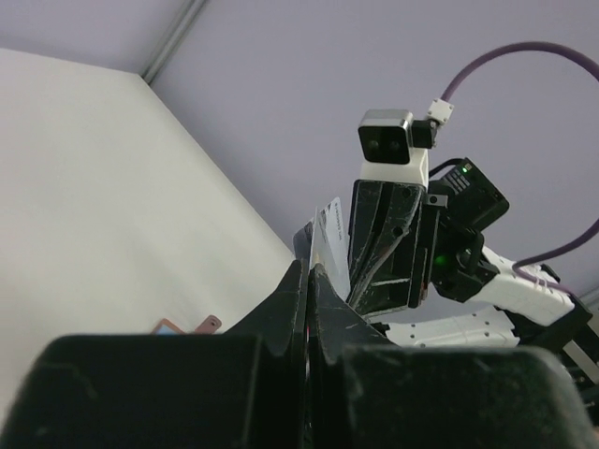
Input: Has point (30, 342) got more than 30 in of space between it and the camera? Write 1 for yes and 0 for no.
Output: 0
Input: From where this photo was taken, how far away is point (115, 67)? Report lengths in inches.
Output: 32.3 in.
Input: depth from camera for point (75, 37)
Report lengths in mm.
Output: 687 mm.
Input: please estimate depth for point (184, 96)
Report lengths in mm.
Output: 906 mm.
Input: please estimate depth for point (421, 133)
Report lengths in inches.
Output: 11.6 in.
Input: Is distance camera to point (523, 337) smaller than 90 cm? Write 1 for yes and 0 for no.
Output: 1
